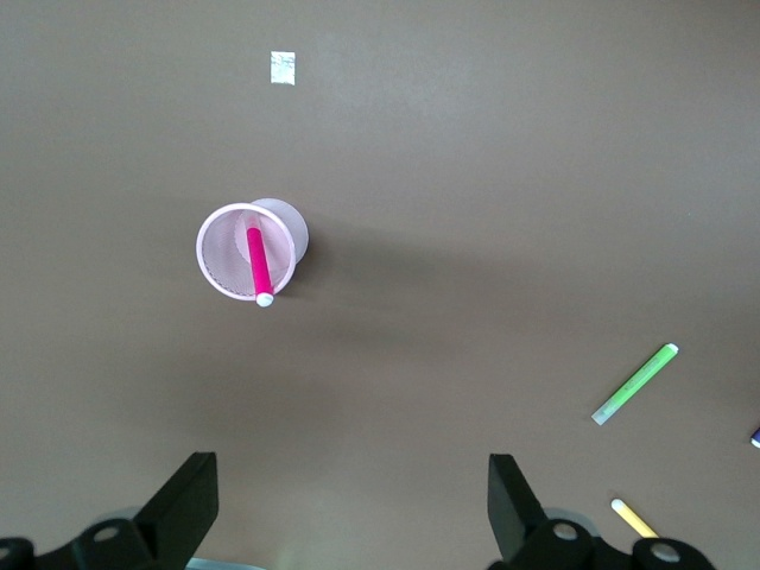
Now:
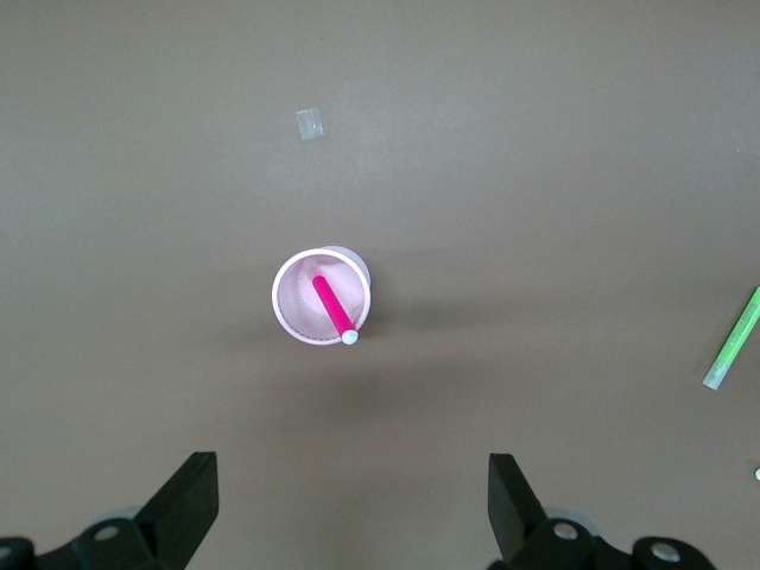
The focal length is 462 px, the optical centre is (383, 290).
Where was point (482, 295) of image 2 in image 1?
[413, 286]
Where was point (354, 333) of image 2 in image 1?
[270, 296]
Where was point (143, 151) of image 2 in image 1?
[97, 44]
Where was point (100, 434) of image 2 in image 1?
[1, 324]
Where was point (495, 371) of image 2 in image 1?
[407, 359]
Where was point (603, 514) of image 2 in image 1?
[470, 508]
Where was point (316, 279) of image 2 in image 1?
[250, 231]
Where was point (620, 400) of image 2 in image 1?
[514, 414]
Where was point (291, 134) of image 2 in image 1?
[261, 73]
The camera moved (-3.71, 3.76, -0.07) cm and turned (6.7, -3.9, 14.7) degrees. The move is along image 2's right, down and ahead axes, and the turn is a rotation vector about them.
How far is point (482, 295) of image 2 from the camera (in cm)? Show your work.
In image 1: (413, 286)
Lens distortion: small
Corrected for the turn = (413, 286) rotated by (-6.7, 3.9, -14.7) degrees = (450, 328)
Parallax in y = 328 − 295 = 33 px
Pixels from centre = 328 − 290 = 38 px
Depth = (focal length × move down − pixels from centre × move ahead) / parallax = (462 × 3.76 − 38 × (-0.07)) / 33 = (1737.12 − (-2.66)) / 33 = 1739.78 / 33 = 52.7 cm
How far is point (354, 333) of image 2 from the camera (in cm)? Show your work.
In image 1: (270, 296)
Lens distortion: small
Corrected for the turn = (270, 296) rotated by (-6.7, 3.9, -14.7) degrees = (313, 374)
Parallax in x = 313 − 354 = -41 px
Pixels from centre = 313 − 383 = -70 px
Depth = (focal length × move right − pixels from centre × move ahead) / parallax = (462 × (-3.71) − (-70) × (-0.07)) / (-41) = (-1714.02 − 4.9) / (-41) = -1718.92 / (-41) = 41.9 cm
